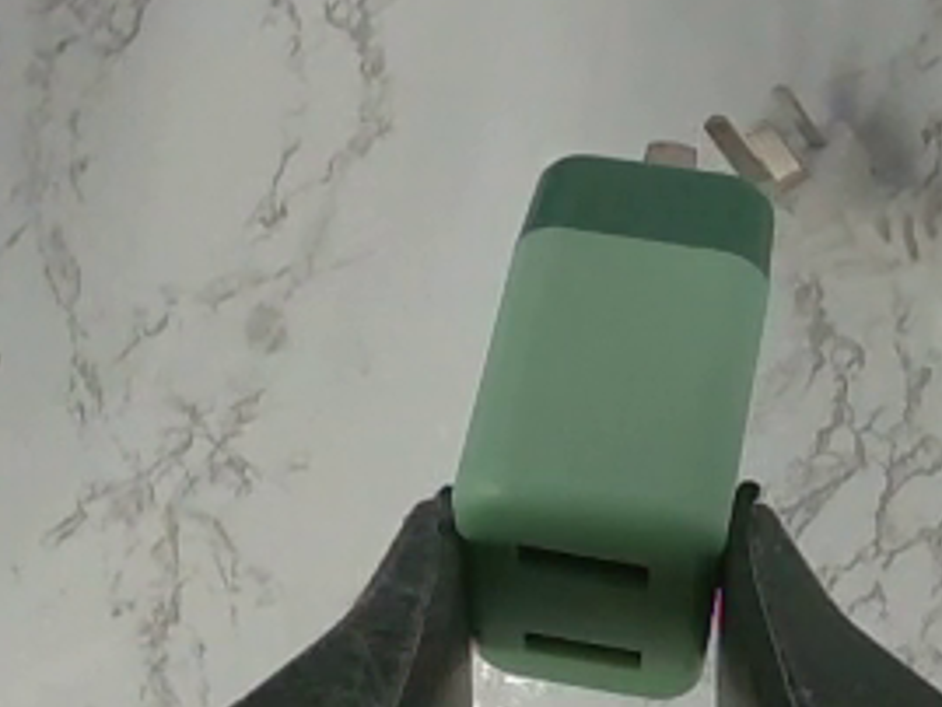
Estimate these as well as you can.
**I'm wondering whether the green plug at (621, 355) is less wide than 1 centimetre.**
no

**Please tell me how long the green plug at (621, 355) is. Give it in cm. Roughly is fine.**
Probably 6 centimetres.

